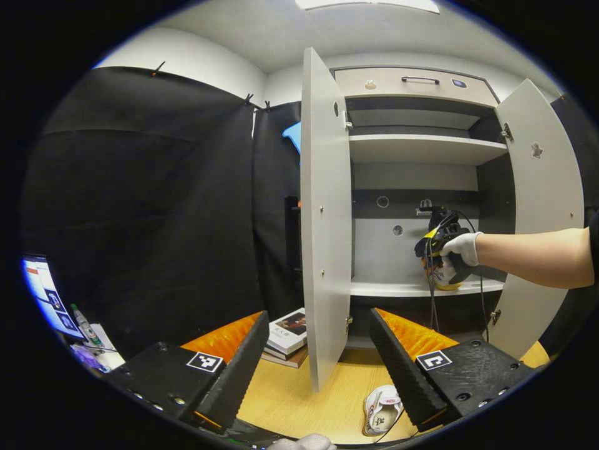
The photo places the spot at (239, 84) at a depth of forty-three inches.
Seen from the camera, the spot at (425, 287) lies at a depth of sixteen inches.
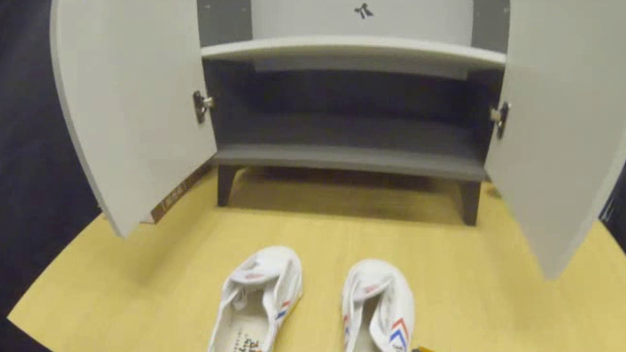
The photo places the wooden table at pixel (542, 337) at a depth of eleven inches.
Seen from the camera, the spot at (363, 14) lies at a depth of twenty-four inches.
